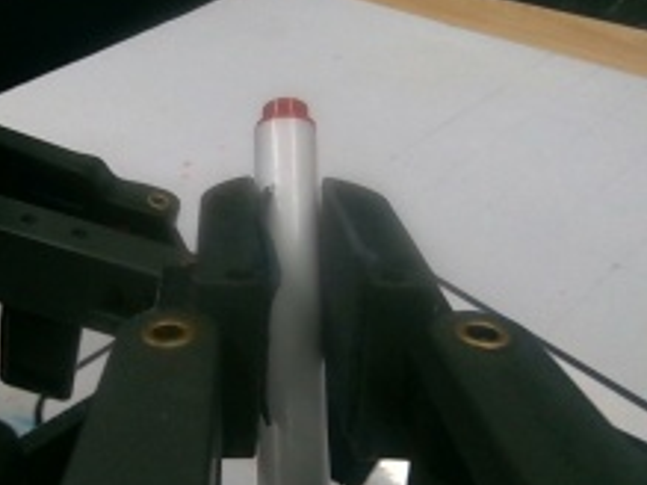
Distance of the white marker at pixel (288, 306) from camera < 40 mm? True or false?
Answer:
false
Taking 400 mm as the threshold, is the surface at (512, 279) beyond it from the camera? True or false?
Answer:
false
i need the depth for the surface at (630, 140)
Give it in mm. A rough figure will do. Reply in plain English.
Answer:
The range from the camera to the surface at (630, 140) is 347 mm.
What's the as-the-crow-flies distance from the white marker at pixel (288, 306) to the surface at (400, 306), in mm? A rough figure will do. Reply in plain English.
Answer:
The distance of the white marker at pixel (288, 306) from the surface at (400, 306) is about 24 mm.
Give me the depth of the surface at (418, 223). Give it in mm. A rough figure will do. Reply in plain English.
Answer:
In camera coordinates, the surface at (418, 223) has a depth of 306 mm.
